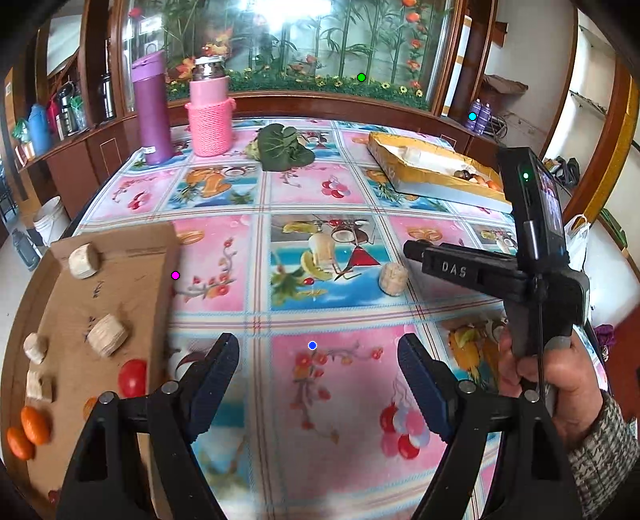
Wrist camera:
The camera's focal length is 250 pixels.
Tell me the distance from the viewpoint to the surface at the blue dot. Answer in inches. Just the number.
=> 7.2
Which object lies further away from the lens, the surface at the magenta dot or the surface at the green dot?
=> surface at the green dot
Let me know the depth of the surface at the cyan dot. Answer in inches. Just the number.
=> 42.1
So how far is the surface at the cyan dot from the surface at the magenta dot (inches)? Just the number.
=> 65.9
